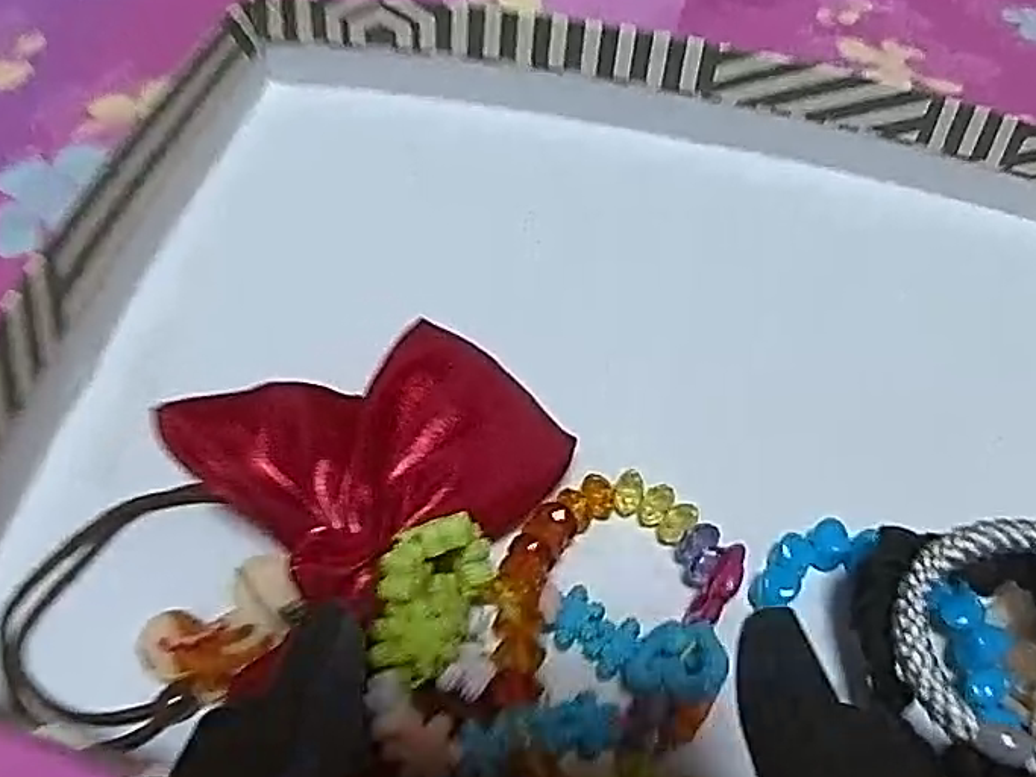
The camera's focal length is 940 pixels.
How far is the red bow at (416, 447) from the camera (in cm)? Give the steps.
Actual size ≈ 6.4 cm
Endpoints: (233, 507), (539, 408)
Size in the image = √((539 - 233)² + (507 - 408)²) = 322 px
Distance from the camera = focal length · actual size / size in the image = 940 · 6.4 / 322 = 18.7 cm
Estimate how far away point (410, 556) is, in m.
0.161
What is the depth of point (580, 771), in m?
0.152
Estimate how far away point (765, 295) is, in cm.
24.7
